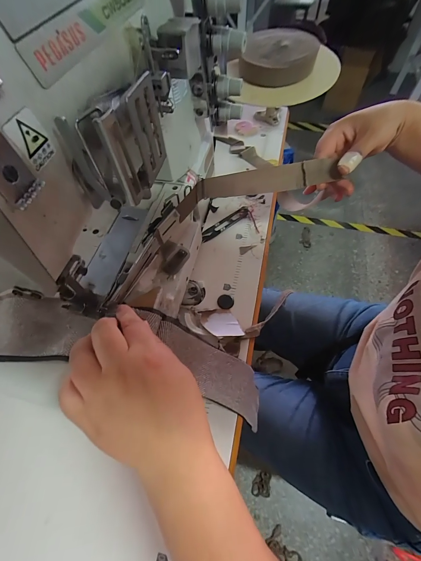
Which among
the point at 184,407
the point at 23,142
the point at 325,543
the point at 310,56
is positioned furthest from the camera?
the point at 325,543

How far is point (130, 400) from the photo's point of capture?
0.177 metres

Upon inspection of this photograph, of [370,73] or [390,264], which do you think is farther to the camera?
[370,73]

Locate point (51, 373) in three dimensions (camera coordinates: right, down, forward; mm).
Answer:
(-147, 86, 236)

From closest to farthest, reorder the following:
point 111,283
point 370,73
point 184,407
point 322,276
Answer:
point 184,407
point 111,283
point 322,276
point 370,73

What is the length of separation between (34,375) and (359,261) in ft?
4.847

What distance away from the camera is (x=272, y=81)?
0.499m

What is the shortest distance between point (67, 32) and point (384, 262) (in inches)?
61.19

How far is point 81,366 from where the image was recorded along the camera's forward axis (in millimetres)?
191

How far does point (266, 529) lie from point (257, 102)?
3.956 ft

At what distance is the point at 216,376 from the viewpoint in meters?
0.297

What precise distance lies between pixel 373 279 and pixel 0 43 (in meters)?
1.495

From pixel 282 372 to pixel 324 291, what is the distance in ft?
1.491

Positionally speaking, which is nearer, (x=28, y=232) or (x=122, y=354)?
(x=28, y=232)

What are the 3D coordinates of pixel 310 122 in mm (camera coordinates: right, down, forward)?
(896, -1416, 2279)

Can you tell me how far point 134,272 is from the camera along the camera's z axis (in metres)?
0.275

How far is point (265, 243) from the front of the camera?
1.400 ft

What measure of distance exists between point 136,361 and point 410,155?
1.424ft

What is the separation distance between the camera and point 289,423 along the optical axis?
1.439 feet

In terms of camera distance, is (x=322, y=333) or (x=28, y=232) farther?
(x=322, y=333)

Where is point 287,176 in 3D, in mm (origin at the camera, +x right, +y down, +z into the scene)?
(97, -131, 322)

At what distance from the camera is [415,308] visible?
0.889 feet

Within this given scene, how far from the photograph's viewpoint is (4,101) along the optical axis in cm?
11.5
